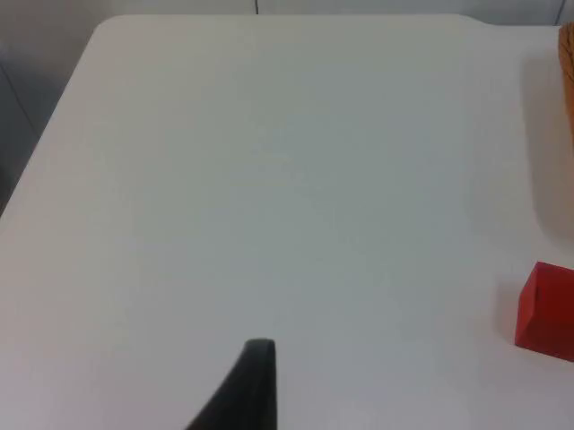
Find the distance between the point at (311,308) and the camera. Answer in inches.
Its depth is about 17.7 inches.
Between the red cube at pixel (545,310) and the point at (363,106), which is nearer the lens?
The red cube at pixel (545,310) is closer.
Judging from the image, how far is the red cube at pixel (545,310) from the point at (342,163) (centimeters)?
Around 24.2 centimeters, point to point.
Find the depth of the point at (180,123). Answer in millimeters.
Close to 598 millimeters.
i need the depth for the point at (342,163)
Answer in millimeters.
Somewhere near 554 millimeters.
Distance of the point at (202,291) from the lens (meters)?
It's 0.460 meters away.
